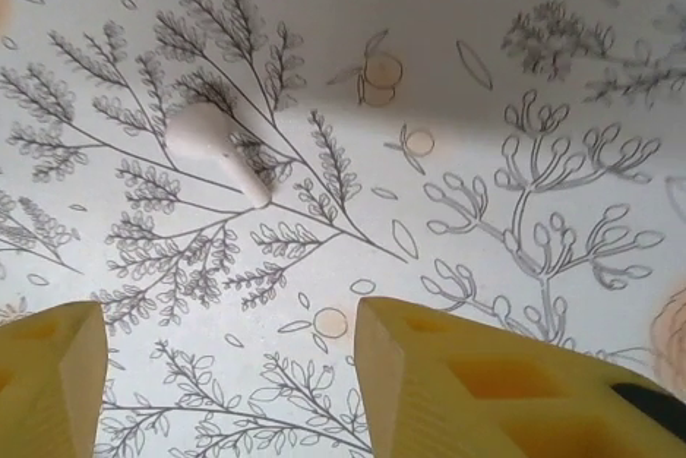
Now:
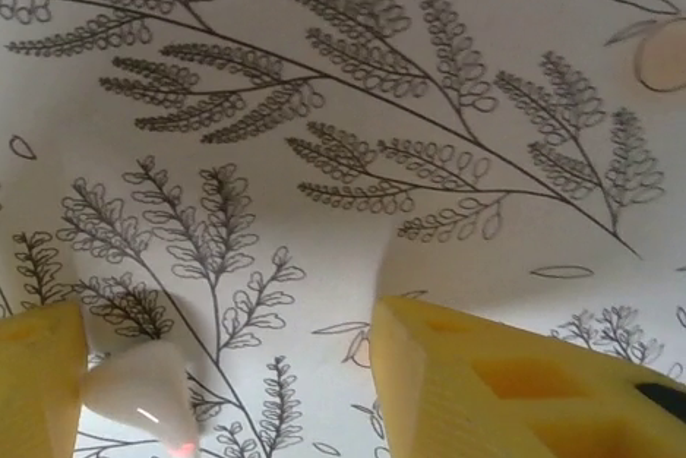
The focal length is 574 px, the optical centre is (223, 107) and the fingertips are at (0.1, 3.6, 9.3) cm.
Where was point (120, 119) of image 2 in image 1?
out of view
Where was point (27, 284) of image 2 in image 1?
[149, 90]
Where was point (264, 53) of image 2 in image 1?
out of view
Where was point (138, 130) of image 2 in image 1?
out of view
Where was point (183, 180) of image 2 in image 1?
out of view
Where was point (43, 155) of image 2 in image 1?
[138, 5]
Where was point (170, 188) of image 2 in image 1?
[205, 2]
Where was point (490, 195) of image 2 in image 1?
out of view
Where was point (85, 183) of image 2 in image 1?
[162, 13]
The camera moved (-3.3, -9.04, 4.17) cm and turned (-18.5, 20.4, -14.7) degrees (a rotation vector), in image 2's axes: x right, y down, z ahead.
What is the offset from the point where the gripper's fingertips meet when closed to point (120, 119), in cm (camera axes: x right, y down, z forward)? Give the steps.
In image 1: out of view, so can't triangulate
Depth by eye ≈ 7.7 cm
Right of the camera = (x - centre x) × depth / focal length = (120 - 223) × 7.7 / 574 = -1.4 cm
Down from the camera = (y - centre y) × depth / focal length = (119 - 107) × 7.7 / 574 = 0.2 cm
Offset = (right, down, depth) - fingertips = (-1.4, 0.2, 7.7) - (0.1, 3.6, 9.3) = (-1.5, -3.4, -1.6) cm
Is that point where the fingertips would close? no
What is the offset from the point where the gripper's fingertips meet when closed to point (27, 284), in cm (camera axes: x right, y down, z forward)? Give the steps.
In image 1: (149, 90)
Lens distortion: small
Corrected for the turn = (149, 90) rotated by (18.5, -20.4, 14.7) degrees = (-58, -172)
Shift in y = -172 - 284 = -456 px
Pixels from centre = -172 - 107 = -279 px
Depth = (focal length × move down - pixels from centre × move ahead) / shift = (574 × (-9.04) - (-279) × 4.17) / (-456) = (-5188.96 - (-1163.43)) / (-456) = -4025.53 / (-456) = 8.8 cm
Right of the camera = (x - centre x) × depth / focal length = (27 - 223) × 8.8 / 574 = -3.0 cm
Down from the camera = (y - centre y) × depth / focal length = (284 - 107) × 8.8 / 574 = 2.7 cm
Offset = (right, down, depth) - fingertips = (-3.0, 2.7, 8.8) - (0.1, 3.6, 9.3) = (-3.1, -0.9, -0.5) cm
Is that point where the fingertips would close? maybe
